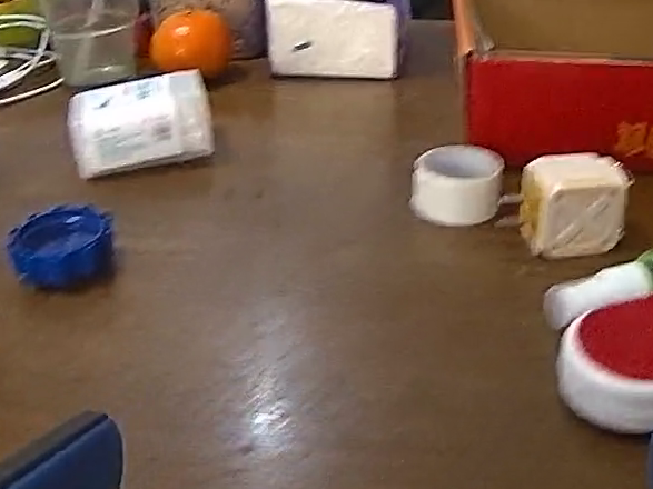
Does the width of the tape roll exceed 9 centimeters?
no
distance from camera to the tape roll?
41.9 centimeters
